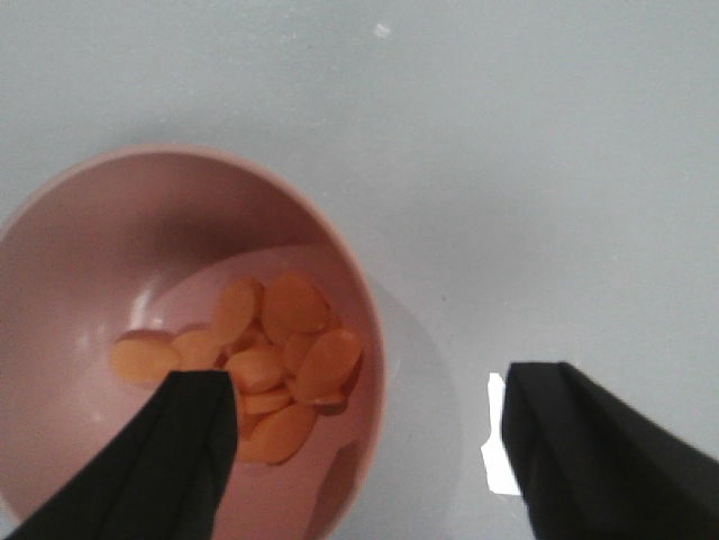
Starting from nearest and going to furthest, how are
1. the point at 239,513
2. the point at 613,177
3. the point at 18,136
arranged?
1. the point at 239,513
2. the point at 613,177
3. the point at 18,136

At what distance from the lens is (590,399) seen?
0.303ft

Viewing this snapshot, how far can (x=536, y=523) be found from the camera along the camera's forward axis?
0.092 m

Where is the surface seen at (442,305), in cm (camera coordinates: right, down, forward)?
(3.4, 1.9, 21.6)

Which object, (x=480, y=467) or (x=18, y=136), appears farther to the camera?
(x=18, y=136)

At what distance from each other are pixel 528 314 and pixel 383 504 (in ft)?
0.307

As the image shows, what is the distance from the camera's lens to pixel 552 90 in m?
0.211

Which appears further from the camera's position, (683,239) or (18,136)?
(18,136)

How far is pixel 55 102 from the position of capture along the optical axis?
23.6 cm

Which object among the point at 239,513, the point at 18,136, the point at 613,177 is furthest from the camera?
the point at 18,136

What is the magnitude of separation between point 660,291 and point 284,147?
0.500ft

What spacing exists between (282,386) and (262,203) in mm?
69

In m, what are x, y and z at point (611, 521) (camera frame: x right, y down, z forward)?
(0.034, 0.035, 0.073)

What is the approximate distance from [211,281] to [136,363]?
4.4 cm

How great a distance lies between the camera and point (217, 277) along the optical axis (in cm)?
22.2

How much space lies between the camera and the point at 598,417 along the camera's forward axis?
8.9cm

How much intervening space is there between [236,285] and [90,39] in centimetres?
12.2

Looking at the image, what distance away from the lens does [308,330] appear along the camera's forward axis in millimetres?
204

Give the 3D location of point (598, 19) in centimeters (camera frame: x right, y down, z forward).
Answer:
(9.1, -8.9, 20.9)

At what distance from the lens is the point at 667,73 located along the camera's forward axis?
206mm

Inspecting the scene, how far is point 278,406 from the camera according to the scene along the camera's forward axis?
204 millimetres

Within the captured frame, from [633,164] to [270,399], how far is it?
160mm

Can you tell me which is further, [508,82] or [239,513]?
[508,82]
